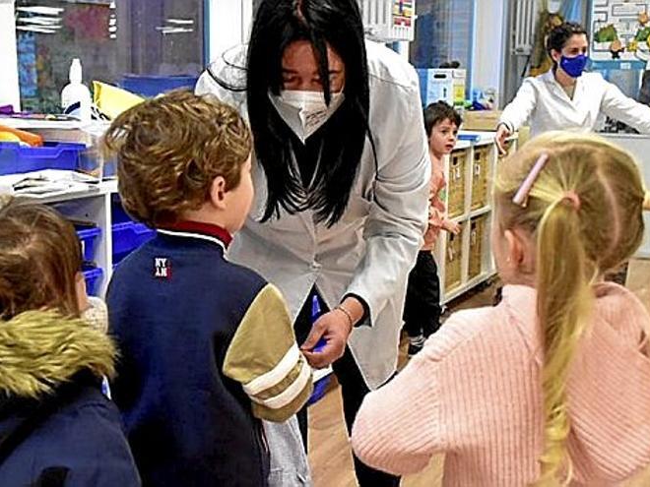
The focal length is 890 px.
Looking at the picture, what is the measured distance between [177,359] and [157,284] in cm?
11

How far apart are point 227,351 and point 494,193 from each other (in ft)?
1.31

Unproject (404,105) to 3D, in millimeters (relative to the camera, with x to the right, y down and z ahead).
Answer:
(150, -262, 1697)

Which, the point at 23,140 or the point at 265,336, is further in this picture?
the point at 23,140

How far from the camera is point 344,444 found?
284 cm

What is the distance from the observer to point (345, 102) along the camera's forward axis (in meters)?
1.63

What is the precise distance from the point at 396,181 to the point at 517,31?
14.2 ft

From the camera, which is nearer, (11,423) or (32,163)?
(11,423)

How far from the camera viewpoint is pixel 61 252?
1103 millimetres

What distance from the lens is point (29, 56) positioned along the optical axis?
8.45ft

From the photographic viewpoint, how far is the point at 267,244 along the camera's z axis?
1.77 metres

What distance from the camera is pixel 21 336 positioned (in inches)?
40.4

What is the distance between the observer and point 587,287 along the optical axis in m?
1.05

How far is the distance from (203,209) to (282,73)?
1.47ft

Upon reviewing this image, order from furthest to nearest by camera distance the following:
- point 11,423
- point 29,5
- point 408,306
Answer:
point 408,306
point 29,5
point 11,423

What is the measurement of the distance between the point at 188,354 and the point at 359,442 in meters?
0.24

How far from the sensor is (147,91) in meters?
3.07

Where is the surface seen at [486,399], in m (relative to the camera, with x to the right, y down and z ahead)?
(0.19, 0.19, 1.08)

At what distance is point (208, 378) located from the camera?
1146 mm

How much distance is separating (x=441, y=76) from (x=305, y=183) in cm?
296

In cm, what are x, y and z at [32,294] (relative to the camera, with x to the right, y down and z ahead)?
(-36, 6, 108)

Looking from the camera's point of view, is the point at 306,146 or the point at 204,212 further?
the point at 306,146

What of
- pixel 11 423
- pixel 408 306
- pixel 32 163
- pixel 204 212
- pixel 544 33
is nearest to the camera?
pixel 11 423
